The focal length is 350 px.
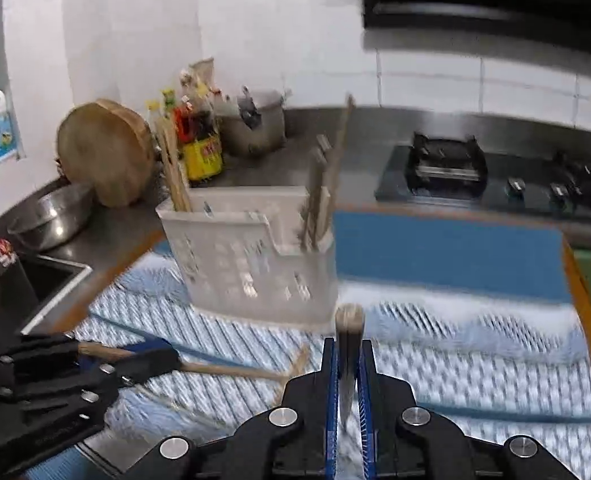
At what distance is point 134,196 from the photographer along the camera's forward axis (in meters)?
0.860

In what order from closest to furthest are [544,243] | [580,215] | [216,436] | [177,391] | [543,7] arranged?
[216,436]
[177,391]
[544,243]
[580,215]
[543,7]

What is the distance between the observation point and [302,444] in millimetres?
71

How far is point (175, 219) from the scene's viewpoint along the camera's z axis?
0.366m

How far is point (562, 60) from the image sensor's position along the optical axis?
0.737 meters

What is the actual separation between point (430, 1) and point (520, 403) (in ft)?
3.362

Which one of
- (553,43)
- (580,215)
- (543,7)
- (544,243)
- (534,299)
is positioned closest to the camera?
(534,299)

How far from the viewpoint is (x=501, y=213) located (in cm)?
61.5

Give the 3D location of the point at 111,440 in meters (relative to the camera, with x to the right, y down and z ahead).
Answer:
(-0.201, 0.201, 0.285)

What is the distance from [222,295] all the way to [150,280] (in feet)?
0.612

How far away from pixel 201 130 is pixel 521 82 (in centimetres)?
96.2

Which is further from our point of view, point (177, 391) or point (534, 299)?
point (534, 299)

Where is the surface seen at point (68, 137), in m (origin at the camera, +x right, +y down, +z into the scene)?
(-0.670, -0.304, 0.830)

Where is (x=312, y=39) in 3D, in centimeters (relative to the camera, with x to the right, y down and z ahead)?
(3.7, -66.6, 102.4)

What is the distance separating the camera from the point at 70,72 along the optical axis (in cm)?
89.2

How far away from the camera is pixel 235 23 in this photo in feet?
3.531

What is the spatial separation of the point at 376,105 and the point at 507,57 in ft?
1.513

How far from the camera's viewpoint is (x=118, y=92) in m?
0.868

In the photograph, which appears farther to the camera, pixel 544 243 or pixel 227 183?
pixel 227 183

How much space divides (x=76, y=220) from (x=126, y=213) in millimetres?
141

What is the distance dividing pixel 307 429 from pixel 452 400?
0.861 feet

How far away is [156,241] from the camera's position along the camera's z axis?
660 mm
